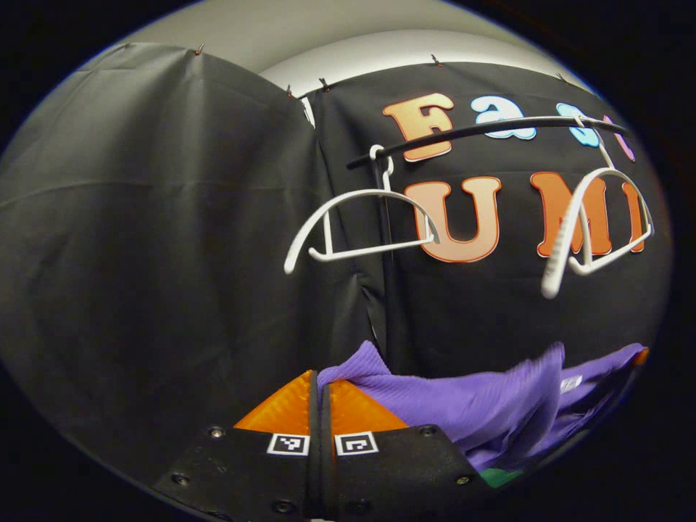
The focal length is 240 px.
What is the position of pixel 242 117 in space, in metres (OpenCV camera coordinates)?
(-0.251, -0.418, 0.433)

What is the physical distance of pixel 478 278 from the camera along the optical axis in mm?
668

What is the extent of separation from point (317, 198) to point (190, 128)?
1.695ft

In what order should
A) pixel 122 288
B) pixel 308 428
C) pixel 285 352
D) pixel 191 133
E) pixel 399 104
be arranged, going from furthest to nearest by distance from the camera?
pixel 399 104 > pixel 285 352 > pixel 191 133 > pixel 122 288 > pixel 308 428

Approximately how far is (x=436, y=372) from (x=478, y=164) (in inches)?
34.65

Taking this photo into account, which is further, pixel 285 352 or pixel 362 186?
pixel 362 186

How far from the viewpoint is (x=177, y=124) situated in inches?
10.29

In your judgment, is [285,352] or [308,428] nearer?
[308,428]

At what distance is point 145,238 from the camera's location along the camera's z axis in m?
0.23

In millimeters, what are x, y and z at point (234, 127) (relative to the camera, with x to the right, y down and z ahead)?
(-250, -357, 405)

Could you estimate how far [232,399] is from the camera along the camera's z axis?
341mm

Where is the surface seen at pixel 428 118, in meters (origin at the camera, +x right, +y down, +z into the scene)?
(0.310, -0.574, 0.649)

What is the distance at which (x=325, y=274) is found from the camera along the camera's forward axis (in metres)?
0.71

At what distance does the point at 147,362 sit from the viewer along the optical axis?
218 millimetres

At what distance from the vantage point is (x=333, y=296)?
2.441 ft

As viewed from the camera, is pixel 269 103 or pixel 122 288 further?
pixel 269 103

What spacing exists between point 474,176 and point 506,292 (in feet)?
1.40

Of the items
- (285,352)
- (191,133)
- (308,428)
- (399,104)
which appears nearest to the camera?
(308,428)

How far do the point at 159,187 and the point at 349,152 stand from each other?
2.421 ft

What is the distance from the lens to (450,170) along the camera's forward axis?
63.1cm

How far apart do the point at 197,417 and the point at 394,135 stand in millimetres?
1068

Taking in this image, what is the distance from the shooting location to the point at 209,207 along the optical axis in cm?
34.0

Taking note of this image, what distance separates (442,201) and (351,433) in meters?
0.69
